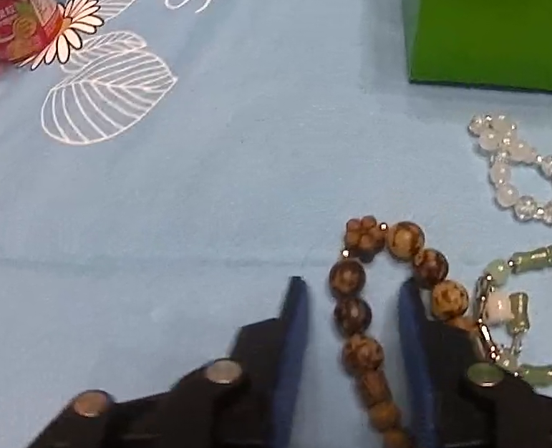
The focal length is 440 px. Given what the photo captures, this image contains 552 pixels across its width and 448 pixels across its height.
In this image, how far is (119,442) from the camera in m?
0.07

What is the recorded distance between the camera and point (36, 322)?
0.457 ft

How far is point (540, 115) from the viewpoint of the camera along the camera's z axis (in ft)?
0.51

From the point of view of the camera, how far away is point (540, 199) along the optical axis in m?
0.14

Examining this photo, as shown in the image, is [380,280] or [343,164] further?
[343,164]

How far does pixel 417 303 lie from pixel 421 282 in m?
0.02

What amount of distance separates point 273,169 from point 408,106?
0.198ft

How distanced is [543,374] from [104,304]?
14.0 centimetres

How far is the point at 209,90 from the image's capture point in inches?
7.20

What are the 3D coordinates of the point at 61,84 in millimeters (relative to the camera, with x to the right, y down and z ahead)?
(-114, -67, 201)

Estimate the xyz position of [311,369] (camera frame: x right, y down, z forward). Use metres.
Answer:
(0.009, 0.042, 0.122)

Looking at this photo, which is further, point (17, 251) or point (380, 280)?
point (17, 251)

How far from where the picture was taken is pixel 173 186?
0.525 ft

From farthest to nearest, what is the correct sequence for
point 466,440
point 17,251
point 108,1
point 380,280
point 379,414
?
point 108,1 > point 17,251 > point 380,280 > point 379,414 > point 466,440

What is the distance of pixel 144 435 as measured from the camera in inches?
2.99

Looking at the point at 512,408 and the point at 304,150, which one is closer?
the point at 512,408

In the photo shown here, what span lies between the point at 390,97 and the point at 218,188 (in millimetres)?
78

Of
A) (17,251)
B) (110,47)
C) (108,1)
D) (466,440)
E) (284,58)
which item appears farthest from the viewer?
(108,1)

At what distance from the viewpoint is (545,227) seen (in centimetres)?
13.1

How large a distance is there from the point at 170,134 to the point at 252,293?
0.08 meters

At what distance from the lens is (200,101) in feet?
0.59

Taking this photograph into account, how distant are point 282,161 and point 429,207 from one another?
5.5cm

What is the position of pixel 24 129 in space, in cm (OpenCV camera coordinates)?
(-12.6, -4.2, 18.9)
